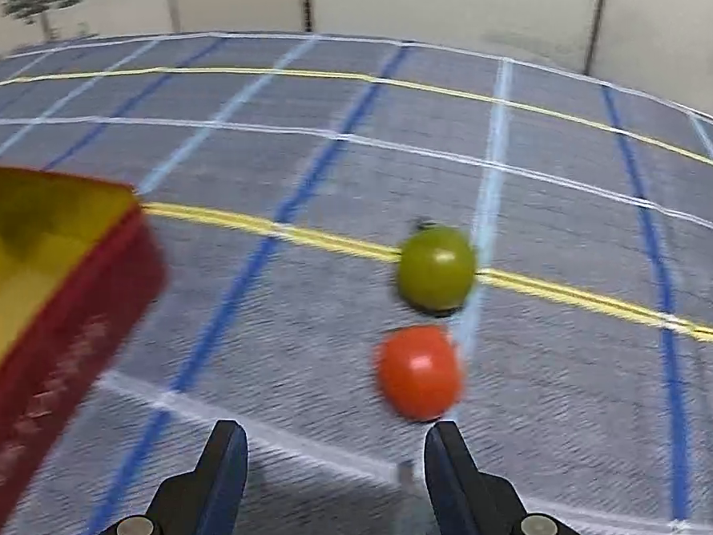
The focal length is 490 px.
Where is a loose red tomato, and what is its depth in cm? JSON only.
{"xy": [418, 370], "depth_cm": 16.7}
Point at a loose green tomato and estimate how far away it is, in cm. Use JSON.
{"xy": [436, 266], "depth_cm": 19.8}
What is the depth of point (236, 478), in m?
0.10
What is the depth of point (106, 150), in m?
0.33
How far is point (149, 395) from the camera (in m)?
0.19
